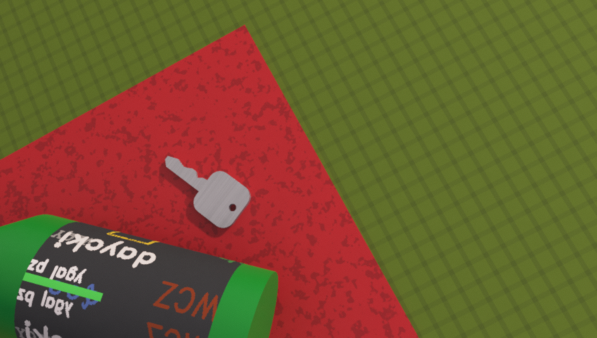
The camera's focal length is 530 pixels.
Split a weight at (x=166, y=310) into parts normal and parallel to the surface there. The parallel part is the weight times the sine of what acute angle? 13°
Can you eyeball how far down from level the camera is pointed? 78°
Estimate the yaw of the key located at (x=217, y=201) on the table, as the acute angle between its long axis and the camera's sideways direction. 37°
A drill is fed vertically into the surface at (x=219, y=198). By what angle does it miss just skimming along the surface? 90°
